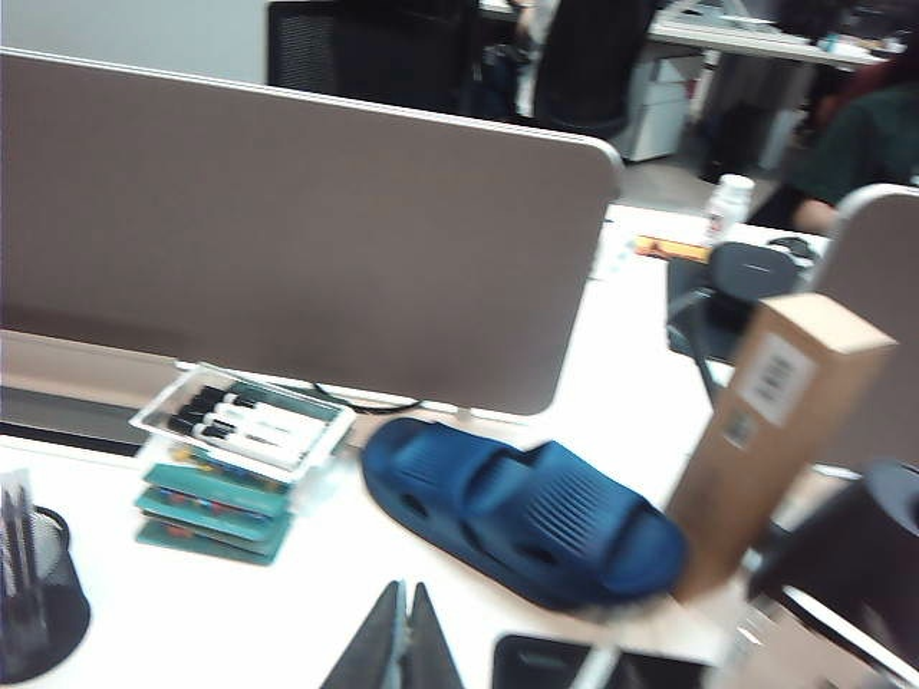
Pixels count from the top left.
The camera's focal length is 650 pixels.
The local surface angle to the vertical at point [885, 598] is 6°.
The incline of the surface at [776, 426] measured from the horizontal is 89°.
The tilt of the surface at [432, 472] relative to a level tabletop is 27°.
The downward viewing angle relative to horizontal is 35°.
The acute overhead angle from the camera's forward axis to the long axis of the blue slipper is 64°.
